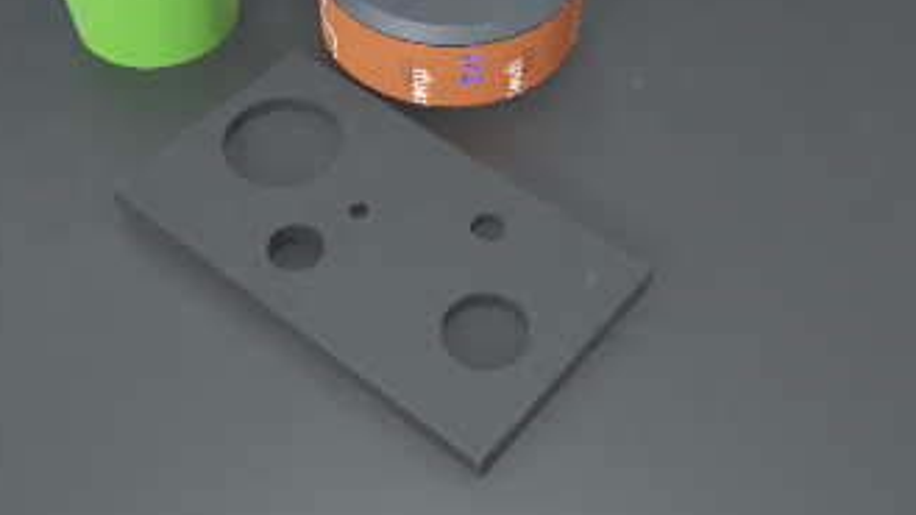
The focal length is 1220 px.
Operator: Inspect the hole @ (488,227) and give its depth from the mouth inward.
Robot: around 0.5 centimetres
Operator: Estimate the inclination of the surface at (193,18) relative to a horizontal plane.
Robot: around 86°
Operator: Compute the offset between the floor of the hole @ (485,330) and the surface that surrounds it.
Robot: around 0.6 centimetres
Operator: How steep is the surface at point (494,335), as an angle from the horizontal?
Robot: around 0°
